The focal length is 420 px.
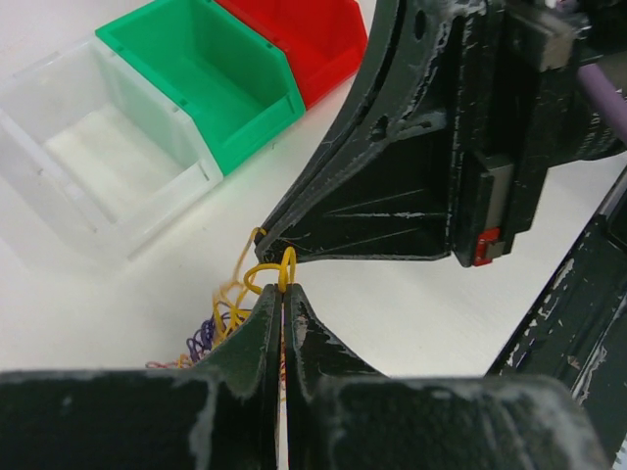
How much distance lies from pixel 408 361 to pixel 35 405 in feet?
1.257

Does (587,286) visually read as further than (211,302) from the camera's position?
Yes

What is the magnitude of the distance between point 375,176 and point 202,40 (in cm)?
40.3

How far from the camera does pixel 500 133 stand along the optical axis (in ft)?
0.452

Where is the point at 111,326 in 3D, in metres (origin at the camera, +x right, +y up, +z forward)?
(-0.174, -0.079, 0.351)

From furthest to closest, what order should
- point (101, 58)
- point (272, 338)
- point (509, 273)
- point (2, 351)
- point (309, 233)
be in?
point (509, 273)
point (101, 58)
point (2, 351)
point (309, 233)
point (272, 338)

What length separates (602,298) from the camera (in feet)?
1.460

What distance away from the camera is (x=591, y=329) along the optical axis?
0.427 meters

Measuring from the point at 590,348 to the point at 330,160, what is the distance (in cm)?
38.8

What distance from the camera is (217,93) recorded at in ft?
1.574

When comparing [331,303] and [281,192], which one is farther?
[281,192]

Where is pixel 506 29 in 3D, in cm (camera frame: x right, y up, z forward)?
(5.1, 5.5, 11.6)

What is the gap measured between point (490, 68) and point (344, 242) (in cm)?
8.5

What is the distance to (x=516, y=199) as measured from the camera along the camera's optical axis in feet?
0.476

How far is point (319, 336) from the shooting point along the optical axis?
0.311 ft

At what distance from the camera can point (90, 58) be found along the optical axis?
1.284ft

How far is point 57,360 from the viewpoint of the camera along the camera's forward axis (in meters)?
0.332
